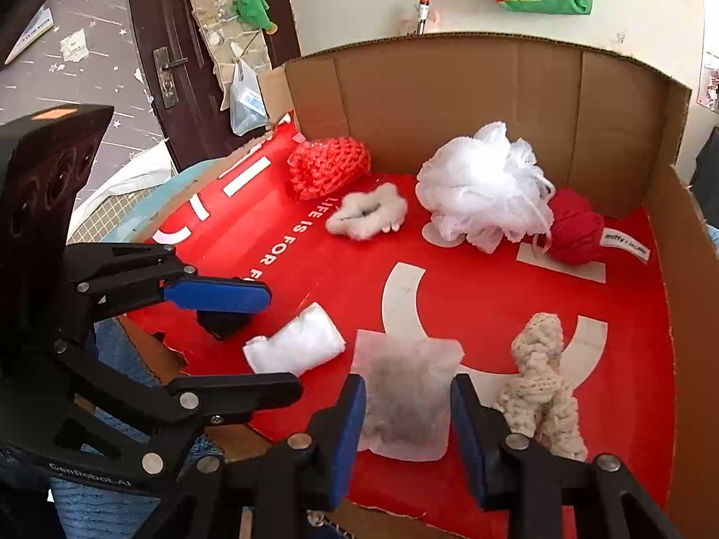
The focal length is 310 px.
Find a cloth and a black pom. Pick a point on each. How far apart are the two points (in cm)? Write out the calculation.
Cloth: pixel (298, 340), depth ≈ 14.9 cm
Black pom: pixel (222, 322), depth ≈ 16.6 cm
Gap across the image ≈ 5.8 cm
Depth gap = 16.6 - 14.9 = 1.7 cm
Total distance = √(gap across the image² + depth gap²) = √(5.8² + 1.7²) = 6.0 cm
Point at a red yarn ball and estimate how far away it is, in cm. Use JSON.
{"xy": [577, 230], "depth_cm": 17.2}
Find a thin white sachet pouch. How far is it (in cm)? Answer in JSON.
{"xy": [406, 394], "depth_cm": 13.7}
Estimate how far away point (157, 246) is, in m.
0.137
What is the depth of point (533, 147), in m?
0.212
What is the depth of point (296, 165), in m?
0.250
